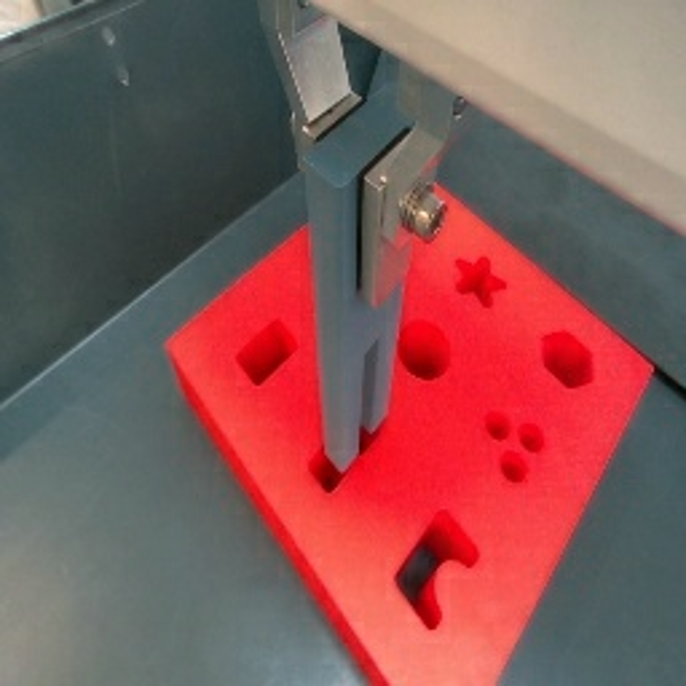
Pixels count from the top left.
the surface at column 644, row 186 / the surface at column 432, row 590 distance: 7 inches.
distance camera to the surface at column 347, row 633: 9 inches.
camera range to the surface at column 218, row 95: 13 inches.
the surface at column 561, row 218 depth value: 14 inches.
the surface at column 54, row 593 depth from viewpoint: 10 inches.
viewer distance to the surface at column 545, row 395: 10 inches.
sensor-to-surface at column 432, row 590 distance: 8 inches.
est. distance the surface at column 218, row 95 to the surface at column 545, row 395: 12 inches.
